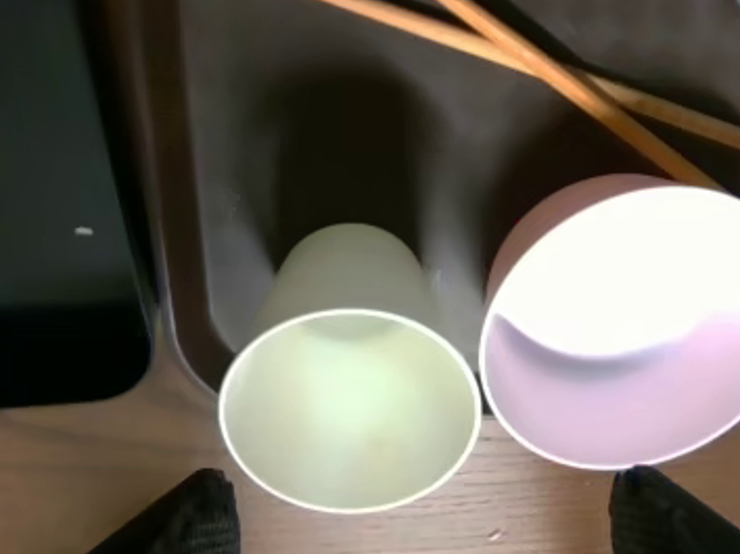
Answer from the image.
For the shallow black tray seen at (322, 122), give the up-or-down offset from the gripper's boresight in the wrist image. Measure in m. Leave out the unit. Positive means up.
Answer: 0.010
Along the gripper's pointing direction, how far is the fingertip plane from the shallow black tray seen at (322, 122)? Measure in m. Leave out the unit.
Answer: 0.172
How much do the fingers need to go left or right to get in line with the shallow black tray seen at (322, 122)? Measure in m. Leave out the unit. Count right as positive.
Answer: -0.034
